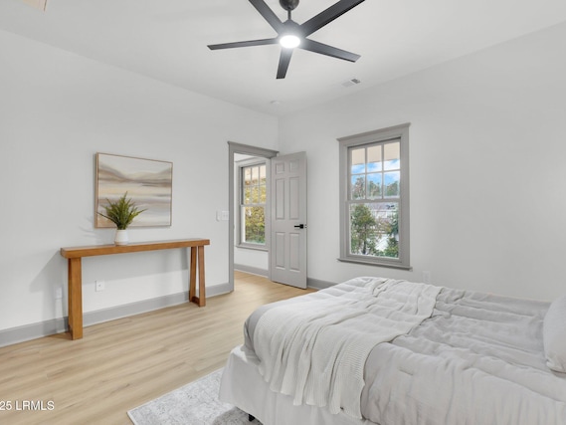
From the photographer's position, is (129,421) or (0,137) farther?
(0,137)

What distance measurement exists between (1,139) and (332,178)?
12.6 feet

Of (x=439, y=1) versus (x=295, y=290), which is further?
(x=295, y=290)

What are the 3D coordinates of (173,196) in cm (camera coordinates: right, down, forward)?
(-149, -22, 412)

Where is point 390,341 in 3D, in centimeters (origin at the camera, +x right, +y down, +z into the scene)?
(49, 59, 135)

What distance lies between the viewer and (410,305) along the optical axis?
185 cm

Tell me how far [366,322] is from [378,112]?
3.35m

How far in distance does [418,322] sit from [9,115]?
3.96 meters

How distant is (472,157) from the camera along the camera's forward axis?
328cm

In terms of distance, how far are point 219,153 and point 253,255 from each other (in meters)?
2.46

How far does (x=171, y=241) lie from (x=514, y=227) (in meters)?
3.94

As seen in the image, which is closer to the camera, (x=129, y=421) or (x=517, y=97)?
(x=129, y=421)

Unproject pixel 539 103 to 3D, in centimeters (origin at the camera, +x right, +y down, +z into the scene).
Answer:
(255, -108, 286)

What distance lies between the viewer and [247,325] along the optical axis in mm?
1740

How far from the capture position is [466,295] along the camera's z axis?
207 cm

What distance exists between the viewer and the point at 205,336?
298 cm

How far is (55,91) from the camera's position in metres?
3.24

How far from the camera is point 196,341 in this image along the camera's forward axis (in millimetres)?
2871

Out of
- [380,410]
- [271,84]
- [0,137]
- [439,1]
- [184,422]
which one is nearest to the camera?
[380,410]

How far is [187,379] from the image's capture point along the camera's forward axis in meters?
2.22

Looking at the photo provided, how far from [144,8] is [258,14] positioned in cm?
97

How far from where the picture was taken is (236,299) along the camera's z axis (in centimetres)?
431

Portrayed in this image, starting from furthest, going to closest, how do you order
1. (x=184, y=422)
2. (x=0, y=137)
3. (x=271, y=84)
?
1. (x=271, y=84)
2. (x=0, y=137)
3. (x=184, y=422)
